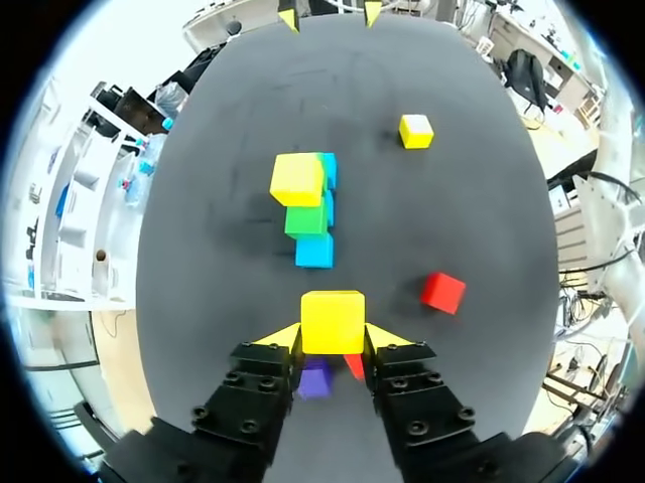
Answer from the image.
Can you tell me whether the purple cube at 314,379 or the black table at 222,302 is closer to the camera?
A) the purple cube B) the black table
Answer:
A
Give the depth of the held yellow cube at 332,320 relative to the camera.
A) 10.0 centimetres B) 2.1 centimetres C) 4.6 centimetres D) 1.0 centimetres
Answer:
A
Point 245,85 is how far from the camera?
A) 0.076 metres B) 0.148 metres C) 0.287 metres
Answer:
C
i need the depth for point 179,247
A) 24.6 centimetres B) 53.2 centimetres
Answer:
A
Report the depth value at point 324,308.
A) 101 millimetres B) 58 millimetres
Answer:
A
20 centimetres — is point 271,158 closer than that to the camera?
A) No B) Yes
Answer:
A
